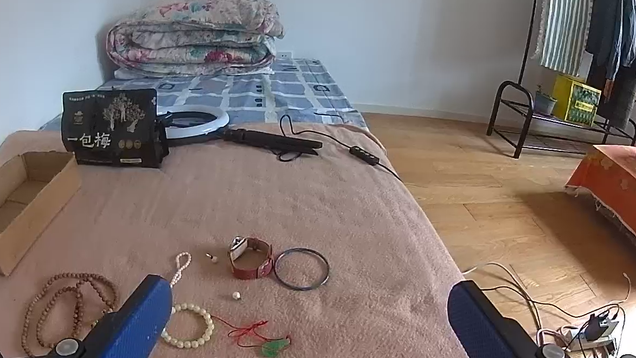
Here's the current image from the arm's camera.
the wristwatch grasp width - 5.5 centimetres
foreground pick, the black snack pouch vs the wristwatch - The wristwatch
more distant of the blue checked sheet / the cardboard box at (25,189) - The blue checked sheet
